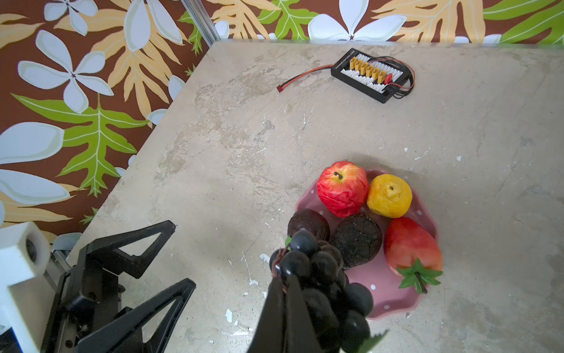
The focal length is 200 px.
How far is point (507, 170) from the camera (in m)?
0.279
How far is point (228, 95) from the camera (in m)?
0.529
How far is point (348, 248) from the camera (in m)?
0.246
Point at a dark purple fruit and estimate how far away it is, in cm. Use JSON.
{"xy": [306, 218], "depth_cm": 27.2}
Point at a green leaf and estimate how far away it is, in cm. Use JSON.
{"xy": [95, 135], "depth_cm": 50.0}
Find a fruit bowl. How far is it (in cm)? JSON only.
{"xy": [394, 300], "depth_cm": 25.0}
